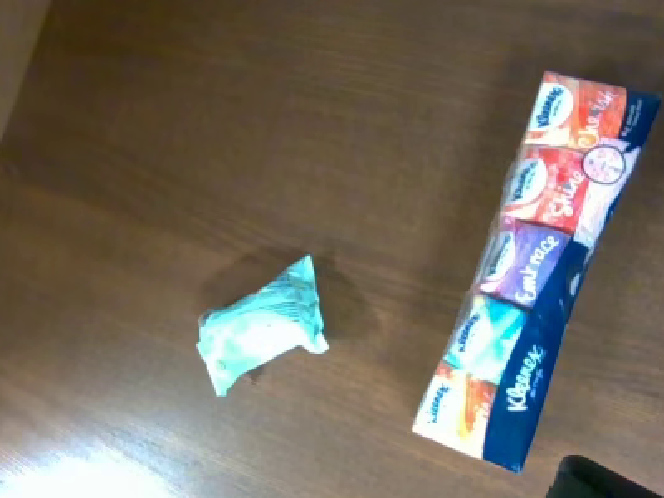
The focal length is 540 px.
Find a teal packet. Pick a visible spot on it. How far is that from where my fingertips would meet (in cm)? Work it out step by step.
Where the fingertips would meet: pixel (282, 489), depth ≈ 9.5 cm
Teal packet: pixel (271, 322), depth ≈ 42.6 cm
Forward = object depth - fingertip depth = 42.6 - 9.5 = 33.1 cm
Right of the fingertips ≈ -1.2 cm
Down from the fingertips ≈ -1.4 cm
Total distance = sqrt(forward^2 + right^2 + down^2) = sqrt(33.1^2 + (-1.2)^2 + (-1.4)^2) = 33.2 cm
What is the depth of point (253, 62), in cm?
51.0
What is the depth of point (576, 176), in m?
0.350
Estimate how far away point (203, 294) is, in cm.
49.5
